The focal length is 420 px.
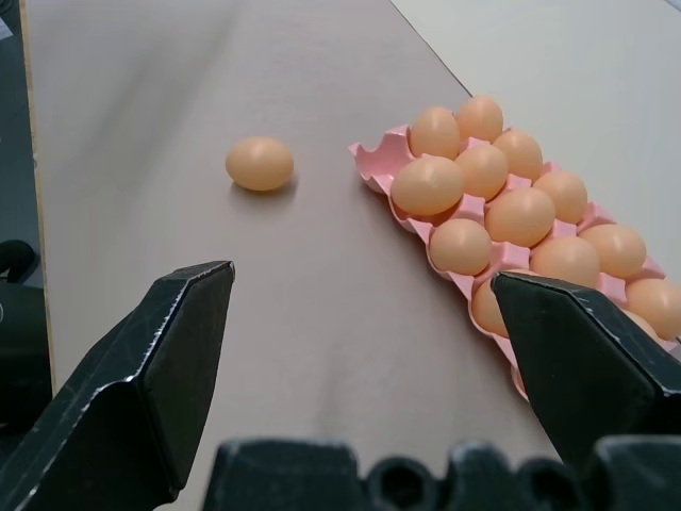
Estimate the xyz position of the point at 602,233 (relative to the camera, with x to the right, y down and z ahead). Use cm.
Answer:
(17.8, -1.4, 27.7)

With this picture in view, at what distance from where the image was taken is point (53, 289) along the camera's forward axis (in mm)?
264

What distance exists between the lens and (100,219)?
0.29 meters

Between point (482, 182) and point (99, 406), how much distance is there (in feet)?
0.93

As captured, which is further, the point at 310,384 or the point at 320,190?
the point at 320,190

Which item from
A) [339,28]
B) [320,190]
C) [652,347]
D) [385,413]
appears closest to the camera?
[652,347]

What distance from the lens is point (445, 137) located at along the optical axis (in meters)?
0.32

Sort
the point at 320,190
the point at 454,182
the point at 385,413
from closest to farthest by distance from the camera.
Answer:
the point at 385,413, the point at 454,182, the point at 320,190

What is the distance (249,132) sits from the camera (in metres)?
0.35

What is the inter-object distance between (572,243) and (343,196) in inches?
6.33

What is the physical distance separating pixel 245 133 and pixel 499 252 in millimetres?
221

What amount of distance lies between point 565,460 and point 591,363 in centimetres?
2.4

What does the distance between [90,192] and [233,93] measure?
150mm

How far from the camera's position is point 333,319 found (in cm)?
26.8

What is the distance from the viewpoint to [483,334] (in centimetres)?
27.6

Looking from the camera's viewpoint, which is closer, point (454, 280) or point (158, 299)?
point (158, 299)

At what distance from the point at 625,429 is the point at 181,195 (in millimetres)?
301

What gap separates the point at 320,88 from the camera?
1.296 feet

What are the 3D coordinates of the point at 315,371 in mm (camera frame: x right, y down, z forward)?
(-11, 69, 249)

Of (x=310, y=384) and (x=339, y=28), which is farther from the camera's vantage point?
(x=339, y=28)

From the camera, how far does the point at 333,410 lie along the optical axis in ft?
0.78

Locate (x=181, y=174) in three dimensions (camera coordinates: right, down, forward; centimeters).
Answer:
(-11.7, -6.1, 32.1)

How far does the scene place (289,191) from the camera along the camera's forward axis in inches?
12.68
